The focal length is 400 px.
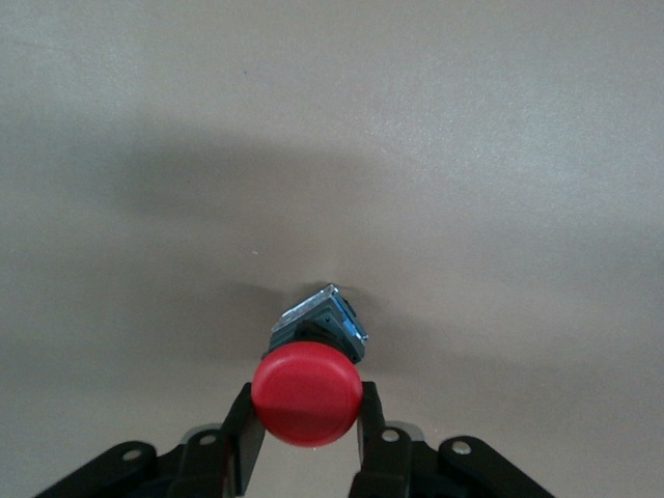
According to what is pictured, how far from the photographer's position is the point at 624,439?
22.2 cm

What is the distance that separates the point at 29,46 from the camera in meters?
0.180

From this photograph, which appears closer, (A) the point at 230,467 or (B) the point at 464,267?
(A) the point at 230,467

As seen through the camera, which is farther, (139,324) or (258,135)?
(139,324)

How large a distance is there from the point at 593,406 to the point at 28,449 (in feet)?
1.048

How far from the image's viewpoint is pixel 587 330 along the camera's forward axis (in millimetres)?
207

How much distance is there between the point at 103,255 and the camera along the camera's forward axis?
0.663 ft

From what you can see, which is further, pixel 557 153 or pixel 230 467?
pixel 557 153

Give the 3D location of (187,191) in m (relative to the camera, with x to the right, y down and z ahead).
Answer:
(-0.072, -0.030, 0.194)

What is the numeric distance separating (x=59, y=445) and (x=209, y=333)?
4.56 inches

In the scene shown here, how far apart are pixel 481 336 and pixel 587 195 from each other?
0.281ft

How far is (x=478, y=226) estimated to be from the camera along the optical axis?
7.69 inches

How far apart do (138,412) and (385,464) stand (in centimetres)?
17.7

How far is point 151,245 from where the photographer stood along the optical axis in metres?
0.201

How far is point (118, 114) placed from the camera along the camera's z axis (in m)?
0.186

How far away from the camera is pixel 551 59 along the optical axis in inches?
6.97

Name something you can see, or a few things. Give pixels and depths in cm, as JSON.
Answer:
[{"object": "red button", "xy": [308, 394], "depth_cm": 13.5}]

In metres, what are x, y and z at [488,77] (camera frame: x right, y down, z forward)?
(0.069, -0.079, 0.179)
